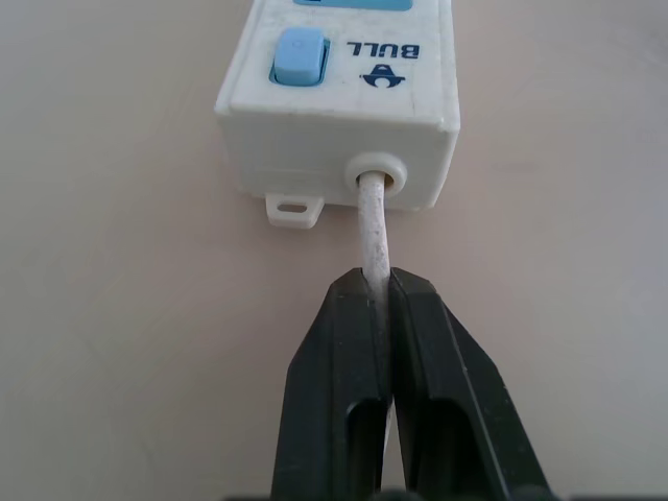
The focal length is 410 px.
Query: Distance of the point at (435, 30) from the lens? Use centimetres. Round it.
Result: Somewhere near 12 centimetres.
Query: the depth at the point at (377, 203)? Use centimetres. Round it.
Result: About 10 centimetres.
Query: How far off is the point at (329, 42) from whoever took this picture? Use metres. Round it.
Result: Around 0.11 metres.
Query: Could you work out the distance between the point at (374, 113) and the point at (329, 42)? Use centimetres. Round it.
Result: I get 3 centimetres.
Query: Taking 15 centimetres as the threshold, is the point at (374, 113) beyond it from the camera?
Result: no
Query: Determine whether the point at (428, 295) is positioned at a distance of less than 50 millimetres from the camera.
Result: no
